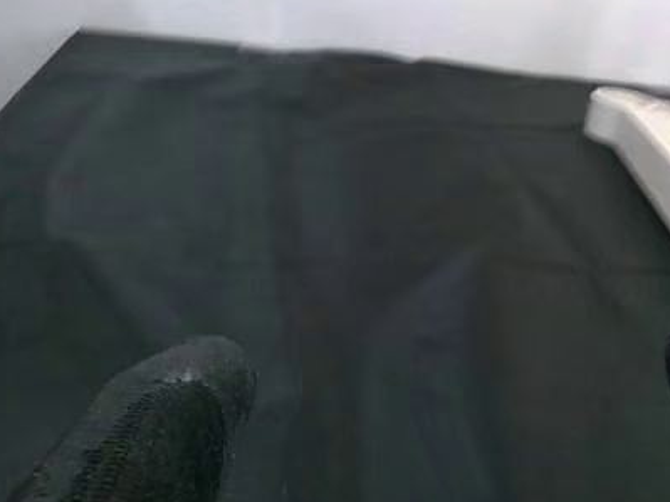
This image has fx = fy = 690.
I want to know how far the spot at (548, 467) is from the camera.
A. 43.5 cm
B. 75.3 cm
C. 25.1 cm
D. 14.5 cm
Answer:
C
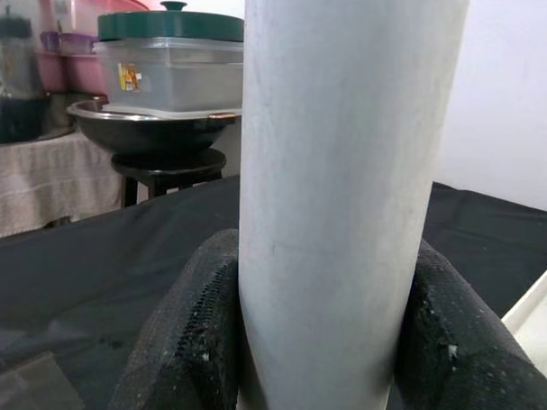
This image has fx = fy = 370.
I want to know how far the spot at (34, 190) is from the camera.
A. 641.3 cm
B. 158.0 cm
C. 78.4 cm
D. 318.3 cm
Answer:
C
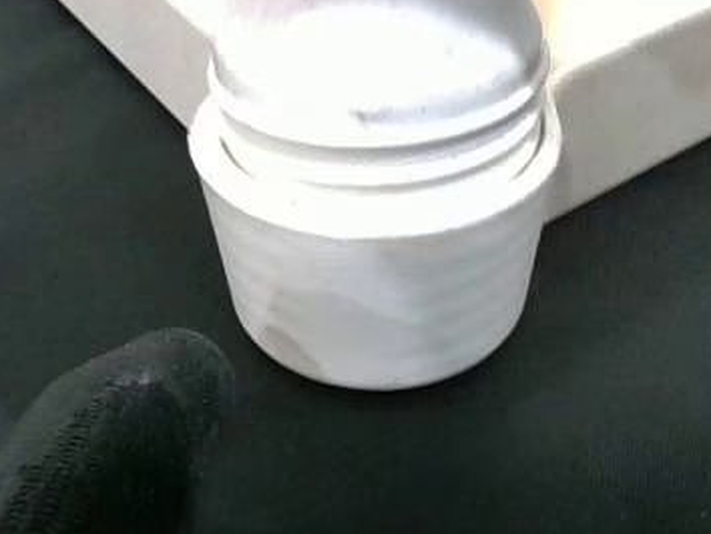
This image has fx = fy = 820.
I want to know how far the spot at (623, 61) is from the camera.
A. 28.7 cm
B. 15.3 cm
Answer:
B
